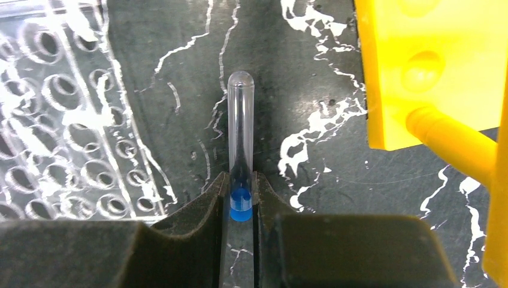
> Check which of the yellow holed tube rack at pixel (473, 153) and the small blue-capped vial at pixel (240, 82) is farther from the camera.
small blue-capped vial
